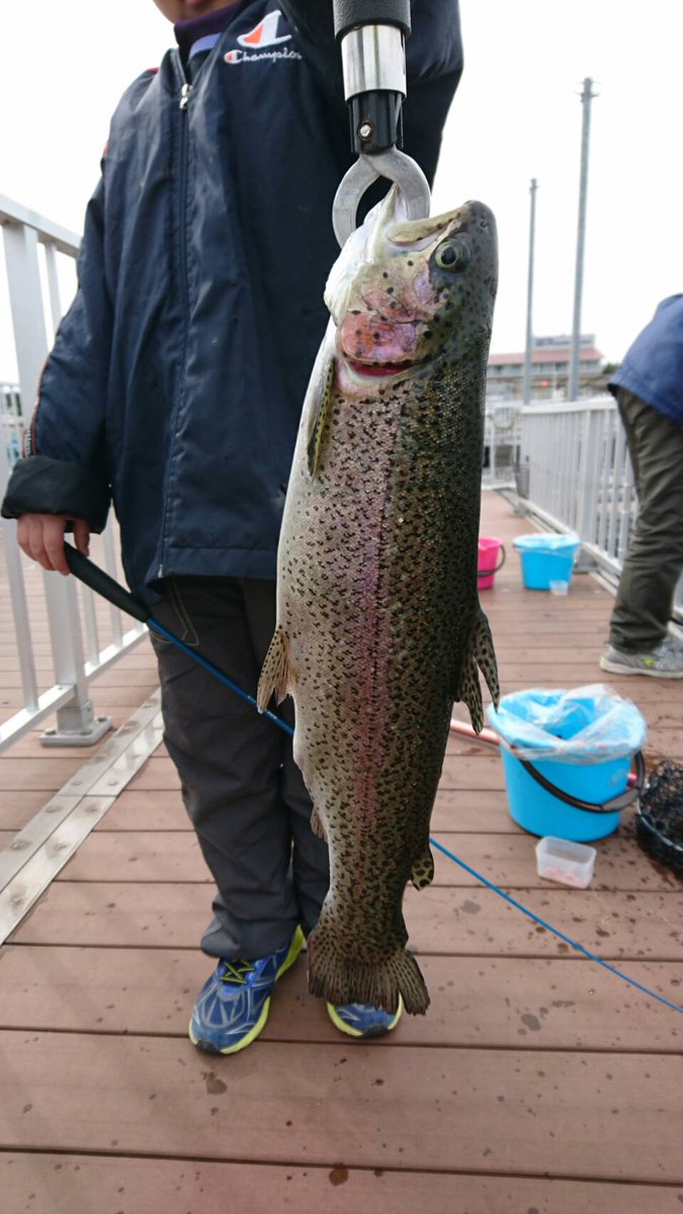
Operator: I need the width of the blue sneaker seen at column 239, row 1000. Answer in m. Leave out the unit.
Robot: 0.106
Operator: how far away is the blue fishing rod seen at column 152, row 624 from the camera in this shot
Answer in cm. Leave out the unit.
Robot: 120.1
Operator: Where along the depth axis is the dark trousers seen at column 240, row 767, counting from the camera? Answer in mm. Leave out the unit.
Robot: 1252
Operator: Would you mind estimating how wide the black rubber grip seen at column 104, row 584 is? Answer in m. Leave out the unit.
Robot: 0.029
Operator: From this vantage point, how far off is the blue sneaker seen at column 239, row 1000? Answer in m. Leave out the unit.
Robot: 1.258
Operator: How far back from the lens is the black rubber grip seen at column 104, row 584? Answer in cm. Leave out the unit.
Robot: 118.4
